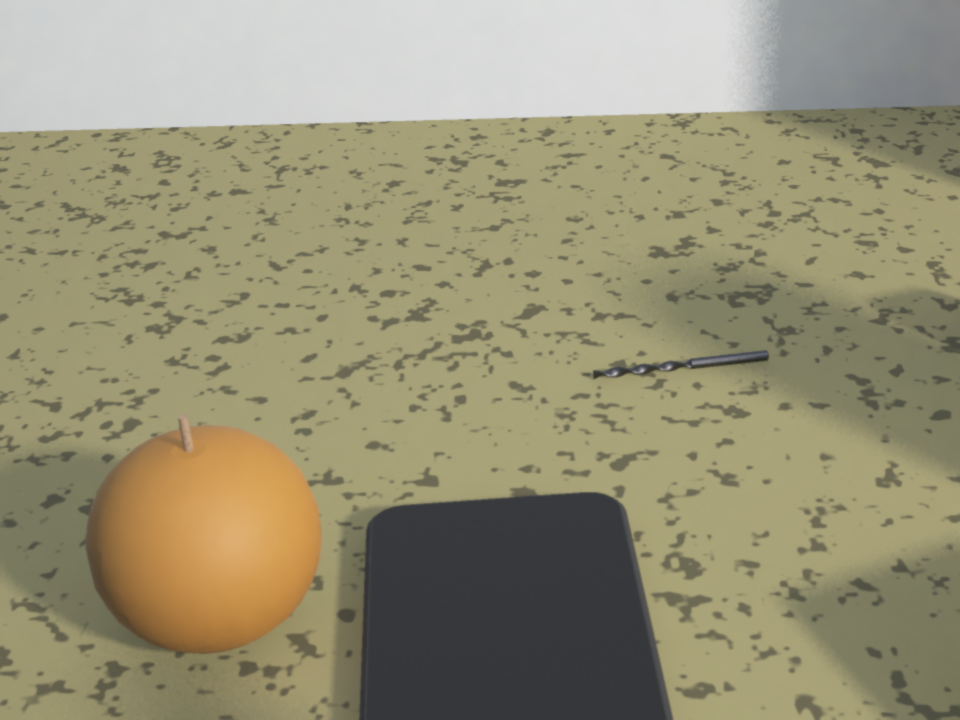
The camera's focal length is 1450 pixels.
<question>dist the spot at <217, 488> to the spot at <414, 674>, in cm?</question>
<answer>6.9 cm.</answer>
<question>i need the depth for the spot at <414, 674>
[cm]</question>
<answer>37.2 cm.</answer>
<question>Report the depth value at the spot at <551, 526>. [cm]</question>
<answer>42.3 cm.</answer>
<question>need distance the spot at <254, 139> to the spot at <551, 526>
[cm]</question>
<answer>36.7 cm.</answer>
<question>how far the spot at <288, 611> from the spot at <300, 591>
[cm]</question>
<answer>0.6 cm.</answer>
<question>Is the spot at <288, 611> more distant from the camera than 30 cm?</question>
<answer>Yep.</answer>
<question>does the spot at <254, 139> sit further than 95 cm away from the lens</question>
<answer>Nope.</answer>
